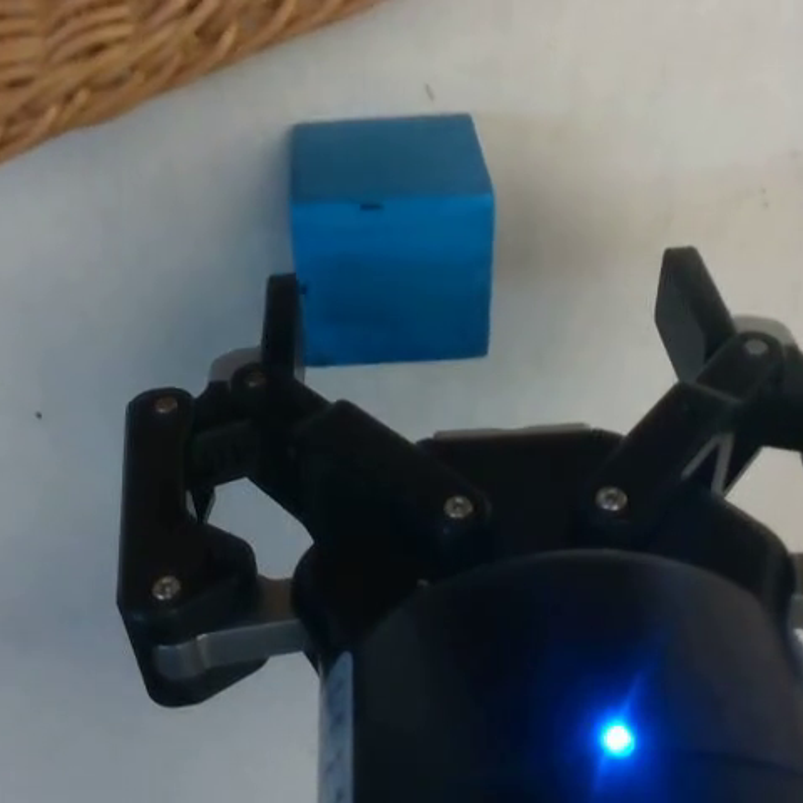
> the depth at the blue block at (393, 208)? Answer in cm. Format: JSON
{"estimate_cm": 24.4}
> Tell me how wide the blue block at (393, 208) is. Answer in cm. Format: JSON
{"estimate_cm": 4.9}
